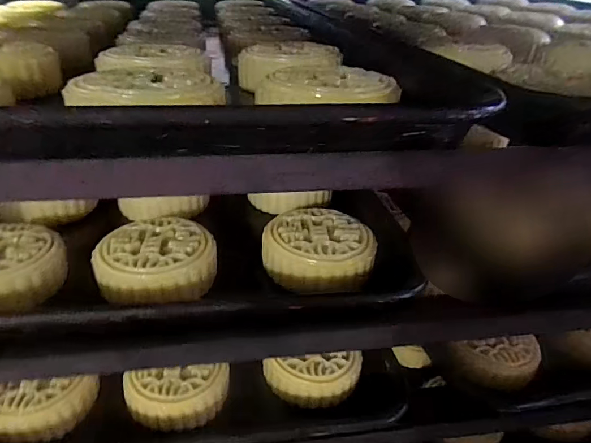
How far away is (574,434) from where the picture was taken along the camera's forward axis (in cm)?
39.1

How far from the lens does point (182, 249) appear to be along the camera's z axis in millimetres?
240

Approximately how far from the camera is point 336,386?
0.287 m

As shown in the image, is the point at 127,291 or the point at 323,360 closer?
the point at 127,291

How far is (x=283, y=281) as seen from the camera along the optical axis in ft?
0.825

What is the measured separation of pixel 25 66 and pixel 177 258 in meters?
0.145

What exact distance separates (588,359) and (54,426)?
398mm

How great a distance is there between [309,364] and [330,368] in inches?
0.58

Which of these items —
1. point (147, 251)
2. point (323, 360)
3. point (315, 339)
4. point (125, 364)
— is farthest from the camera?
point (323, 360)

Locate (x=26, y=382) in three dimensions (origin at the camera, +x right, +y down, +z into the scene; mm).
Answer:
(-174, 105, 255)

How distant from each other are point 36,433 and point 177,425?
0.279 feet

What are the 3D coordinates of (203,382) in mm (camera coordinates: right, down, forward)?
(-62, 108, 272)

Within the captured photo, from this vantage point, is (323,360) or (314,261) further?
(323,360)

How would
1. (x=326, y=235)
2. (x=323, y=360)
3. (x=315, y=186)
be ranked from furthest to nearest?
(x=323, y=360)
(x=326, y=235)
(x=315, y=186)

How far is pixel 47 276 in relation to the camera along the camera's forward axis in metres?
0.226

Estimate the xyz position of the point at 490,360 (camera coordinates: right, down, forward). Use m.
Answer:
(0.142, 0.102, 0.315)

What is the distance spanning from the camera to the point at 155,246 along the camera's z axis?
239 mm

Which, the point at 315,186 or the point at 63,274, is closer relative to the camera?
the point at 315,186

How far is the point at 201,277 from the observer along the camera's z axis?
236mm

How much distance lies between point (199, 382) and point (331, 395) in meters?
0.090

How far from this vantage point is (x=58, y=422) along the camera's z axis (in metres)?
0.250

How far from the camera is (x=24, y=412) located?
24.3 centimetres

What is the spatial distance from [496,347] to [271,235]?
0.644 ft
